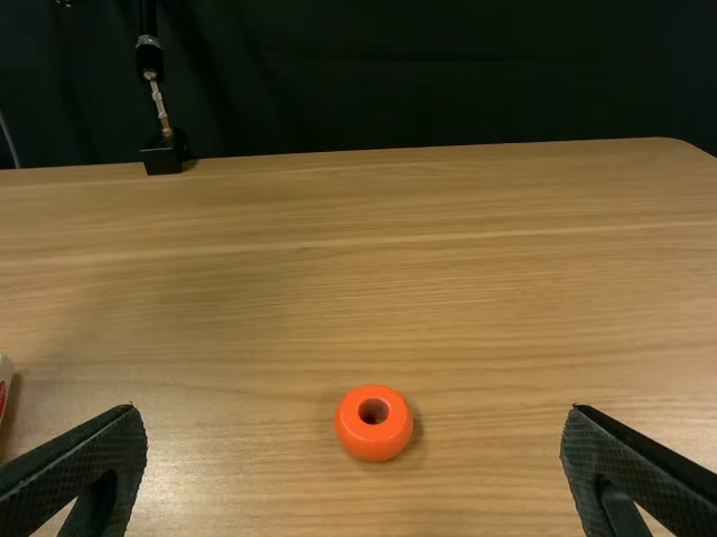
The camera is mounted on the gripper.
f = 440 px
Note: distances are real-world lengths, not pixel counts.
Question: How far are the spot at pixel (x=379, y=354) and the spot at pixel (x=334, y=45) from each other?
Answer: 495 mm or so.

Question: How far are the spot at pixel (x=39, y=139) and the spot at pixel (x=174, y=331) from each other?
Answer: 582 mm or so.

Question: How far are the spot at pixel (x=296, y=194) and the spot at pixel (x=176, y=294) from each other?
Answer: 196 mm or so.

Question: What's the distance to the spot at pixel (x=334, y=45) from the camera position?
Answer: About 616 mm from the camera.

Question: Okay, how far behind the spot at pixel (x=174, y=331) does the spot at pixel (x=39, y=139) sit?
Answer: Around 367 mm deeper.

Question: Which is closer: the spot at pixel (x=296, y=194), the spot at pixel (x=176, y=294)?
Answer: The nearer one is the spot at pixel (x=176, y=294).

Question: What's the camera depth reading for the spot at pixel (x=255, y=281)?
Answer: Roughly 374 mm from the viewpoint.

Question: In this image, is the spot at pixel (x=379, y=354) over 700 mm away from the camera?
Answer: No

